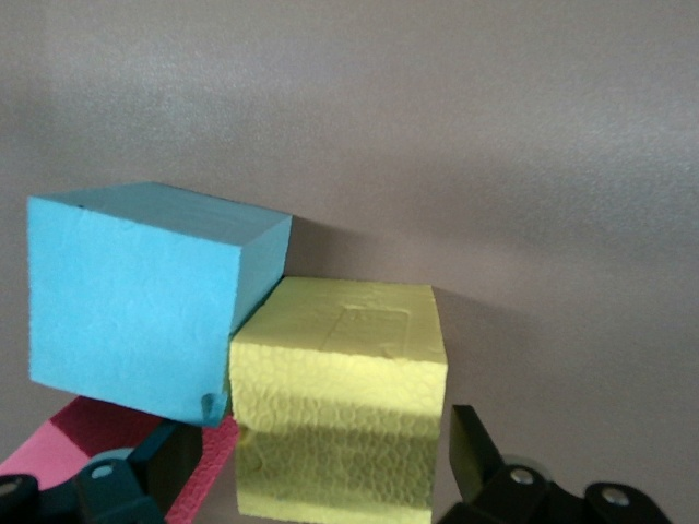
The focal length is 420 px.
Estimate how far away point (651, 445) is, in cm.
17.6
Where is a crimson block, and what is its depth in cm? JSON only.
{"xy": [82, 431], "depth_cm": 13.7}
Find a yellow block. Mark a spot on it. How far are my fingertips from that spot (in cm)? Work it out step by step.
Where the fingertips would meet: at (326, 426), depth ~ 16.4 cm
Yellow block: at (339, 371), depth ~ 11.2 cm
Ahead = object depth - fingertip depth = 11.2 - 16.4 = -5.2 cm
Right of the fingertips ~ 0.7 cm
Down from the fingertips ~ -3.5 cm
Distance = sqrt(ahead**2 + right**2 + down**2) = sqrt((-5.2)**2 + 0.7**2 + (-3.5)**2) = 6.3 cm
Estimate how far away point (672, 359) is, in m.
0.166
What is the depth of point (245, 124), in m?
0.159
